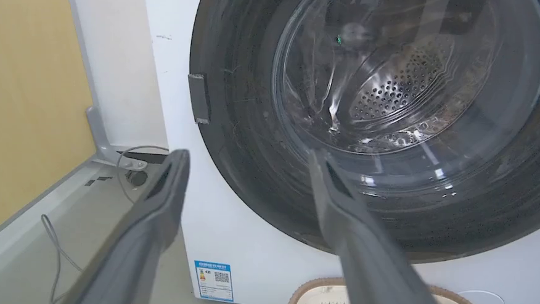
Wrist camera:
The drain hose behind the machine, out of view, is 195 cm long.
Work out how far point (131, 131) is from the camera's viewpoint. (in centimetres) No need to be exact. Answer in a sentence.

From where the picture was taken, point (131, 131) is about 110 cm away.

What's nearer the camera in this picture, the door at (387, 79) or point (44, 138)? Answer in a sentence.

Between the door at (387, 79) and point (44, 138), the one that comes first in depth is the door at (387, 79).

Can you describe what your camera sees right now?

I see the front of a white washing machine with a large, dark-rimmed round door and a perforated metal drum behind the glass. My two gripper fingers are in the foreground, and a blue and white label is on the machine's front. To the left are a yellowish panel, a white wall and a pale floor with a thin cable.

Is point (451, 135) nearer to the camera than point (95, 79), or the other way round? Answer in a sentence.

Of point (95, 79) and point (451, 135), the one in front from the camera's view is point (451, 135).

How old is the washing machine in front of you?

I can't tell its age from a photo.

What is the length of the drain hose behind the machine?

The drain hose is 195 cm long.

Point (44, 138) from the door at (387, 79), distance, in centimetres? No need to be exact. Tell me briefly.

Straight-line distance, point (44, 138) to the door at (387, 79): 92 cm.

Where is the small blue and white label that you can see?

It is stuck on the lower left part of the washing machine's white front, below the round door.

